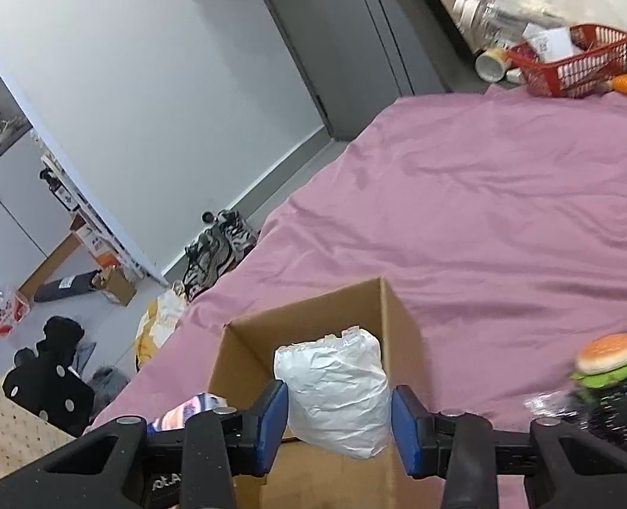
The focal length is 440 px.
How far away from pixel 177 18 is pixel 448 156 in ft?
3.877

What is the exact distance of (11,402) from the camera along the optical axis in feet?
2.238

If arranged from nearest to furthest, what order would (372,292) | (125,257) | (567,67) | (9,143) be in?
(372,292) < (567,67) < (125,257) < (9,143)

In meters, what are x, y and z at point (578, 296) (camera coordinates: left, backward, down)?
(-0.224, -0.326, 0.033)

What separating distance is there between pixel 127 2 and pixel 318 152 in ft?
3.223

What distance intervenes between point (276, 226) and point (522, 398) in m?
0.418

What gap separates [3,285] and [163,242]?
1.348 m

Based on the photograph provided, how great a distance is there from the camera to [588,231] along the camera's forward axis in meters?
0.378

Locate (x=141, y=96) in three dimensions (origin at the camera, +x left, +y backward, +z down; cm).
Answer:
(56.2, -130.1, -51.6)

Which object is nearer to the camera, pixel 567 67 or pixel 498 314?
pixel 498 314

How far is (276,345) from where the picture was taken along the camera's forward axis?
1.298 feet

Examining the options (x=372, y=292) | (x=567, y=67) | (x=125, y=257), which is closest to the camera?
(x=372, y=292)

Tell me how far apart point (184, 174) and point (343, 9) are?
77.1 cm

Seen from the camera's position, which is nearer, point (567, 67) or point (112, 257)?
point (567, 67)

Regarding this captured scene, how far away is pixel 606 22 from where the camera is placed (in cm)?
64.2

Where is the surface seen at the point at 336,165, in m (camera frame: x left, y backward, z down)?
(-0.034, -0.676, -0.137)

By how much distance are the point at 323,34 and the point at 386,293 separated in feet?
4.602

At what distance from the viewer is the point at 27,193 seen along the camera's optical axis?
2.067 m

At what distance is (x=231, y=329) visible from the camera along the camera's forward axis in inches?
15.34

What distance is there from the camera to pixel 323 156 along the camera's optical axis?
1.781 m

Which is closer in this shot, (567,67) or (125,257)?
(567,67)

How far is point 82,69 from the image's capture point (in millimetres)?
1151

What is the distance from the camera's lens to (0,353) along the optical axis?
1884 mm
